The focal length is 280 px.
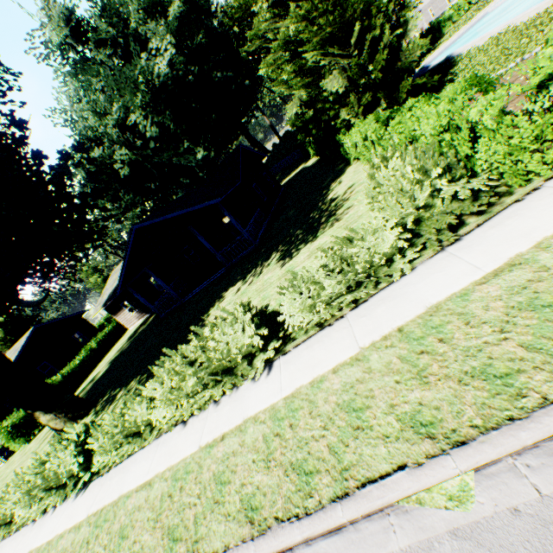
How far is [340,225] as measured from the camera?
10117mm

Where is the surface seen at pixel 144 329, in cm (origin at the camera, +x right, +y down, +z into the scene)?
(-1112, 449, 2334)

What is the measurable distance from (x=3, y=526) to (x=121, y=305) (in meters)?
20.6

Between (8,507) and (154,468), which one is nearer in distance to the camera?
(154,468)

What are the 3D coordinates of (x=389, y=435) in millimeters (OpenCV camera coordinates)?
(1379, 1939, 3381)

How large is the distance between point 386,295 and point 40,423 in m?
28.0

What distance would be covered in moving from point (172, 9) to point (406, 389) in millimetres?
31884

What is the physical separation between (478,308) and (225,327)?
4814 millimetres

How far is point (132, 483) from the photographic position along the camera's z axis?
6551 millimetres

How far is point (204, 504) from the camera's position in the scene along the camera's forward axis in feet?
15.0

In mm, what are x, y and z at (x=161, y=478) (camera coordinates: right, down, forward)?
(-2469, 4318, 5918)

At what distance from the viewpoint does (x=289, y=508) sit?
11.6 ft

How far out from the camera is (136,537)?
506 centimetres

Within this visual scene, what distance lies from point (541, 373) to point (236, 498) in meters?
4.32

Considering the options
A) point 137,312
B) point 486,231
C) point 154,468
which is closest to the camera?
point 486,231

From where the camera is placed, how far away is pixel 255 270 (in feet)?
44.4

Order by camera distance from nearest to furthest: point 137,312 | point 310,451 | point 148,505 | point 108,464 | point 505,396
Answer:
point 505,396 < point 310,451 < point 148,505 < point 108,464 < point 137,312

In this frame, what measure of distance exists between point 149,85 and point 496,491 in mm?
29581

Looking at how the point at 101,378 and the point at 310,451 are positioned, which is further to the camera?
the point at 101,378

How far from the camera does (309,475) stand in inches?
145

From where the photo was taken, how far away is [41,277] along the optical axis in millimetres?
14195

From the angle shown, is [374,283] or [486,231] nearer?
[486,231]

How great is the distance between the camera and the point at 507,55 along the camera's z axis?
11.3 m
